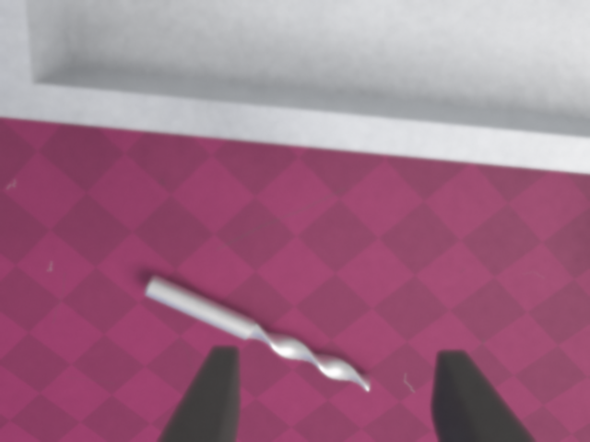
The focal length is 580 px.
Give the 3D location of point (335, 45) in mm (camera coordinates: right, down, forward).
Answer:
(8, -35, 116)

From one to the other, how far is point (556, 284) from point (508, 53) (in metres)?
0.058

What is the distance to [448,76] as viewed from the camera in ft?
0.389

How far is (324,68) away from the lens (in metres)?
0.118

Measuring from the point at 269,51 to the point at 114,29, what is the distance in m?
0.031

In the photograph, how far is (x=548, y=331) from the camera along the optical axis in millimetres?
146

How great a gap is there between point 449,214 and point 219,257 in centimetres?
5.4

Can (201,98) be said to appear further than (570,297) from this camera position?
No

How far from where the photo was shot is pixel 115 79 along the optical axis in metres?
0.111

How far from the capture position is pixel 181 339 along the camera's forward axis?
5.83 inches

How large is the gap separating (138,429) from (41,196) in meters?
0.070

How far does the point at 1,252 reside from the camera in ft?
0.455

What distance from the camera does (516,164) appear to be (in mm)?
106

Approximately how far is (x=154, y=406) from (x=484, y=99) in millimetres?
113

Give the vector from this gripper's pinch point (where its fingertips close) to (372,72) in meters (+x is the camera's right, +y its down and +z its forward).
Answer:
(0.009, -0.054, 0.028)

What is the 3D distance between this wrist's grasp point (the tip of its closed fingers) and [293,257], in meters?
0.052

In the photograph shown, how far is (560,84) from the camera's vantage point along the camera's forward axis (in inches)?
4.68

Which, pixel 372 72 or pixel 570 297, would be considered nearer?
pixel 372 72

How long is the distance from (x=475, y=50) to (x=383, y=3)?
2.1 cm

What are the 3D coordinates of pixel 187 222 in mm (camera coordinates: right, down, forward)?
(-25, 0, 135)

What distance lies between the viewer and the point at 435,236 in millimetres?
136

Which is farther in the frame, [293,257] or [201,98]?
[293,257]

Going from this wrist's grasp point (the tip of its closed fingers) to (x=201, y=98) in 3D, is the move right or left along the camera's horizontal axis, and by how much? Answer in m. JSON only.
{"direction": "left", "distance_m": 0.023}

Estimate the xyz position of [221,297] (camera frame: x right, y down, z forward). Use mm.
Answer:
(-18, 19, 143)
